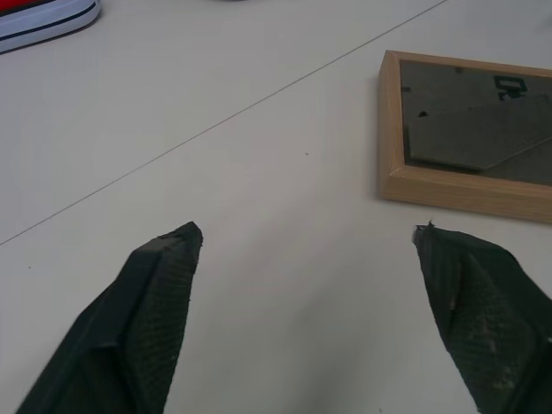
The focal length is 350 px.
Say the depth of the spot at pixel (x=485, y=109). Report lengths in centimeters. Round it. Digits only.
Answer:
21
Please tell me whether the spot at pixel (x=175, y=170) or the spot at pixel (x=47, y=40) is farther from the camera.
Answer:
spot at pixel (x=47, y=40)
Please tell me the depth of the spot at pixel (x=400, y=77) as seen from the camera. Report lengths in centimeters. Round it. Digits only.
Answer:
23
